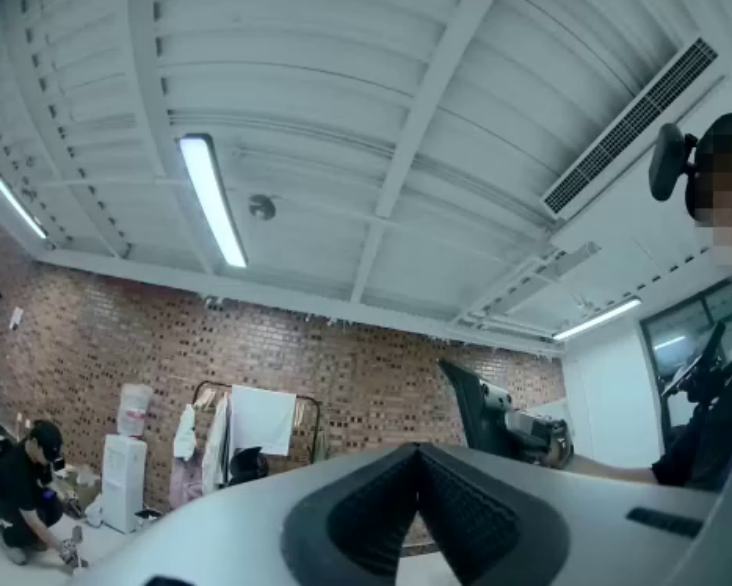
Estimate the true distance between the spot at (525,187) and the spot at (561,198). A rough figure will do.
15 in
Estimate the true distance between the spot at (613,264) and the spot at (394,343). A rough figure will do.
101 in
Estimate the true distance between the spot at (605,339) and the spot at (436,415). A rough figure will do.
107 in
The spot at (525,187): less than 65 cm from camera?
nope
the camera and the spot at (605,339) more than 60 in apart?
yep
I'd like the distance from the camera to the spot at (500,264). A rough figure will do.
80 in
